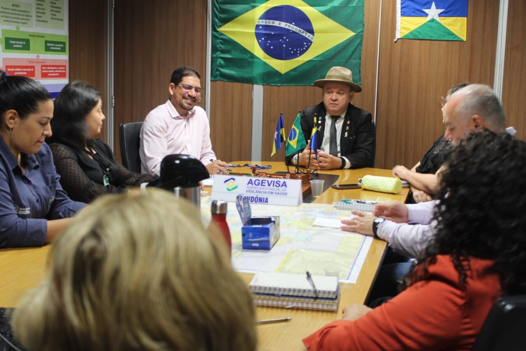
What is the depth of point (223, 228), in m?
1.60
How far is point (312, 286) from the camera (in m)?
1.49
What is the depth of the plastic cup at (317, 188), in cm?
291.8
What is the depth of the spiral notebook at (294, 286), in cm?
146.6
